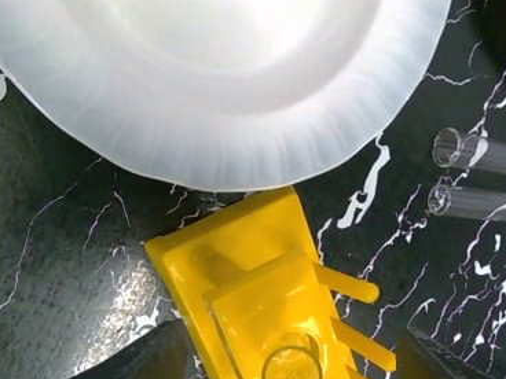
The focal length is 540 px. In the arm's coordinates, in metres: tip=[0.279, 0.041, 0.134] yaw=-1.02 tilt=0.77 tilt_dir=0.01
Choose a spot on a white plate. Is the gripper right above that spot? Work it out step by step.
White plate: at (219, 61)
Spot straight below the gripper: (244, 300)
Error right in the image: about 0.018 m (measured parallel to the ground, though from here the point appears left of the landing spot)
Error up in the image: about 0.088 m
Image right, in the arm's axes = (cos(yaw), sin(yaw)) = (cos(-1.02), sin(-1.02)) = (0.523, -0.852)
Image up, in the arm's axes = (-sin(yaw), cos(yaw)) = (0.852, 0.523)
Move = error right * image right + error up * image up = 0.018 * (0.523, -0.852) + 0.088 * (0.852, 0.523) = (0.084, 0.031) m
New position = tip + move = (0.279, 0.041) + (0.084, 0.031) = (0.363, 0.072) m
Distance to move = sqrt(0.084^2 + 0.031^2) = 0.090 m
Lined up (within 0.02 m)? 0.090 >= 0.02, so no
